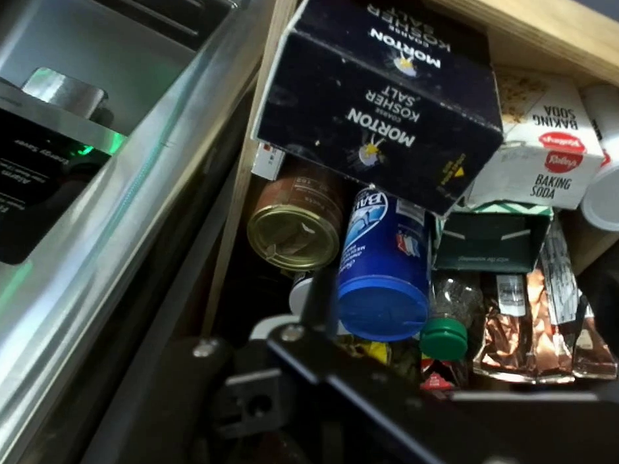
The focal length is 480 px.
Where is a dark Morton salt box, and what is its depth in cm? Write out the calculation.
Location: (380, 105)
Endpoints: (279, 46), (503, 140)
Span in pixels = √((503 − 279)² + (140 − 46)²) = 243 px
True span ≈ 13.0 cm
Distance = focal length × true span ÷ span in pixels = 480 × 13.0 ÷ 243 = 25.7 cm
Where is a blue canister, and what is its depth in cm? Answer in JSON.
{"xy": [383, 270], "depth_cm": 34.2}
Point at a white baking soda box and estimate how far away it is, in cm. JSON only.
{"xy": [537, 142], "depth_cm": 33.4}
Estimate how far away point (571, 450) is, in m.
0.083
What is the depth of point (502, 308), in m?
0.438
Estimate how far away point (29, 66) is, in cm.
54.1
